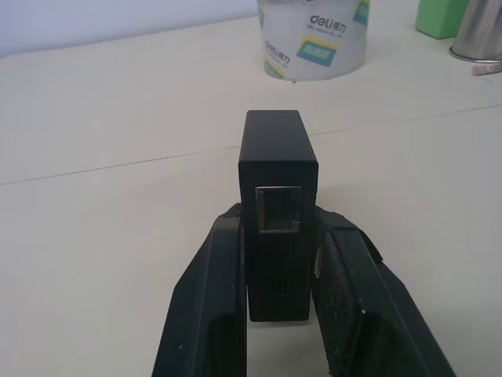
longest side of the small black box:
7.0 centimetres
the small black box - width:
1.9 centimetres
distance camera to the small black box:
8.0 centimetres
